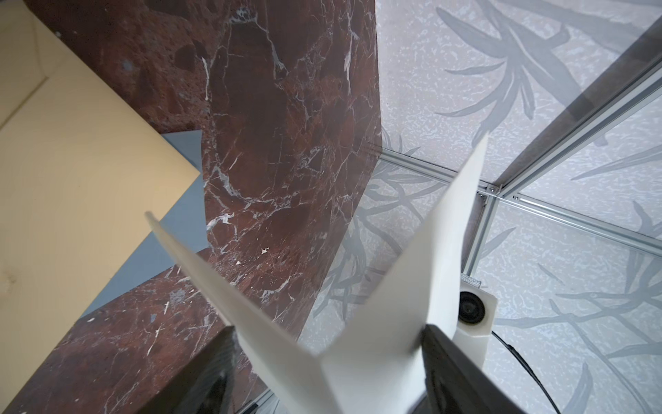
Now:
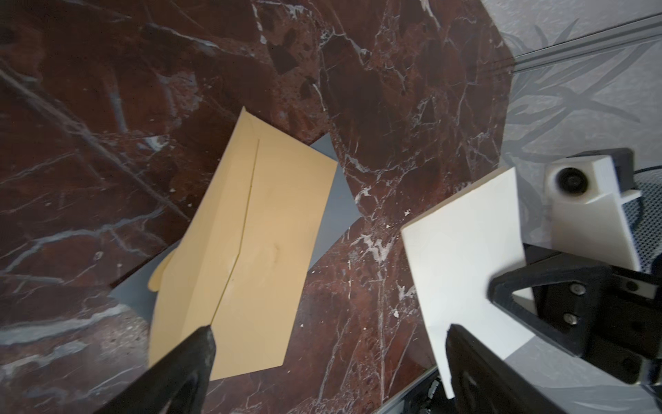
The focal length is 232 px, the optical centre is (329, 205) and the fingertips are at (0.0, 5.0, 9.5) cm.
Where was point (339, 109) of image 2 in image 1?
[227, 109]
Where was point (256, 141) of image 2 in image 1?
[38, 77]
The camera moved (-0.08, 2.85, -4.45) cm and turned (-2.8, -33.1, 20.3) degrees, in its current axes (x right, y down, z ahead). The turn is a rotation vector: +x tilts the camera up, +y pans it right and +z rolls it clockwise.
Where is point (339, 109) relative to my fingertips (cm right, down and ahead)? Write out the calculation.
Match in image 1: (227, 109)
Lens distortion: small, but non-square pixels can throw off triangulation
Depth by eye ≈ 26.4 cm
Right of the camera ≈ 1.1 cm
Down from the camera ≈ -10.3 cm
From the fingertips = (right, down, depth) - fingertips = (1.1, -10.3, 26.4) - (0.0, 5.0, 9.5) = (1.1, -15.3, 16.9) cm
Between the fingers? no
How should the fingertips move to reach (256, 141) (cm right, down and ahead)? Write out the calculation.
Match in image 1: (38, 77)
Lens distortion: small
Corrected for the turn = (38, 77) rotated by (2.8, 33.1, -20.3) degrees = (233, 165)
Disparity in y = 165 - 141 = 24 px
Pixels from centre = 165 - 205 = -40 px
Depth = (focal length · move down - pixels from centre · move ahead) / disparity = (232 · 2.85 - (-40) · (-4.45)) / 24 = (661.2 - 178) / 24 = 483.2 / 24 = 20.1 cm
Right of the camera ≈ -6.3 cm
Down from the camera ≈ -5.2 cm
From the fingertips = (right, down, depth) - fingertips = (-6.3, -5.2, 20.1) - (0.0, 5.0, 9.5) = (-6.3, -10.2, 10.6) cm
Between the fingers? no
